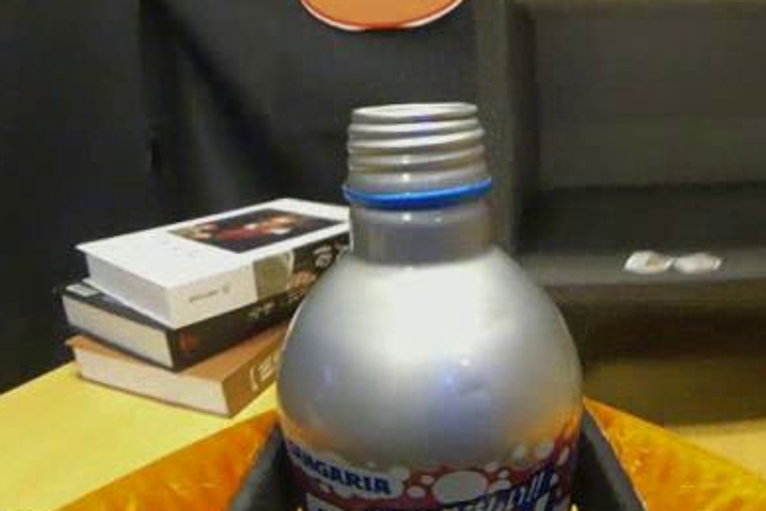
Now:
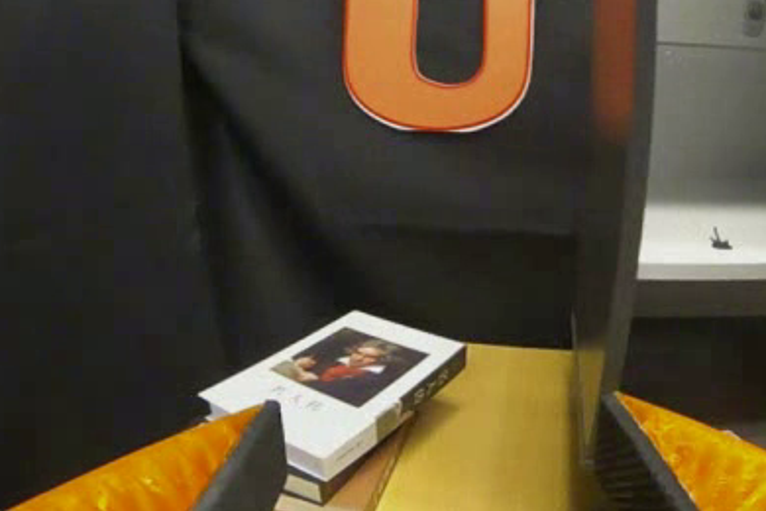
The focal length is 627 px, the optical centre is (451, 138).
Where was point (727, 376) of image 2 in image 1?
[702, 217]
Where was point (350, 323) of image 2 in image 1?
[275, 205]
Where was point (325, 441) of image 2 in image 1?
[180, 275]
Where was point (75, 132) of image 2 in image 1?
[32, 42]
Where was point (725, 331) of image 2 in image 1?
[707, 189]
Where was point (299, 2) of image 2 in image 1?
out of view
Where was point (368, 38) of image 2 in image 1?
out of view
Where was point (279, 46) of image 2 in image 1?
out of view
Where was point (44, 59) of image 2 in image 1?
out of view
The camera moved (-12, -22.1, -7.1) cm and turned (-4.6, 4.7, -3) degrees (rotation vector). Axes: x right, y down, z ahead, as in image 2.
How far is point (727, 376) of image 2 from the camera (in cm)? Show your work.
Same point in image 1: (702, 217)
Lens distortion: too large to triangulate
Estimated depth ≈ 52.7 cm
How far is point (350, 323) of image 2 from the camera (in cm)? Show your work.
Same point in image 1: (275, 205)
Lens distortion: too large to triangulate
Estimated depth ≈ 68.7 cm
